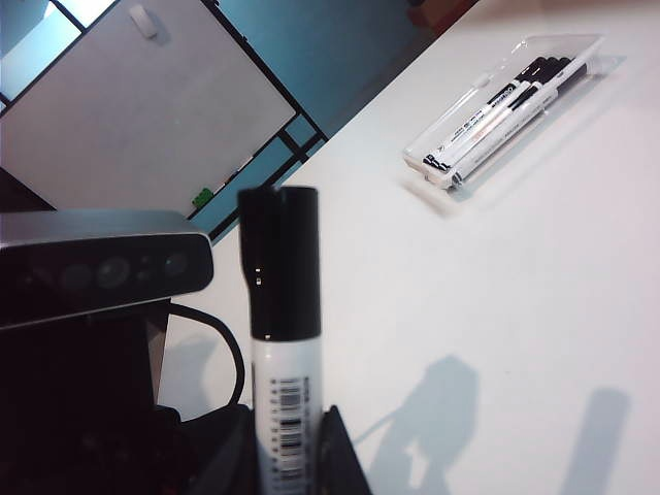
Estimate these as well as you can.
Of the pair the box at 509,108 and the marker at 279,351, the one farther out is the box.
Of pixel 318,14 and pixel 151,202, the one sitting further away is pixel 318,14.
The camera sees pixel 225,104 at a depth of 7 feet.
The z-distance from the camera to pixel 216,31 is 7 feet.
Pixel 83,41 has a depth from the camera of 6 feet.
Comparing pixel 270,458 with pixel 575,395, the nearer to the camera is pixel 270,458.
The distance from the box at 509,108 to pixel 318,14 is 8 feet.
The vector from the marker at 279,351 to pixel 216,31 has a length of 7 feet.
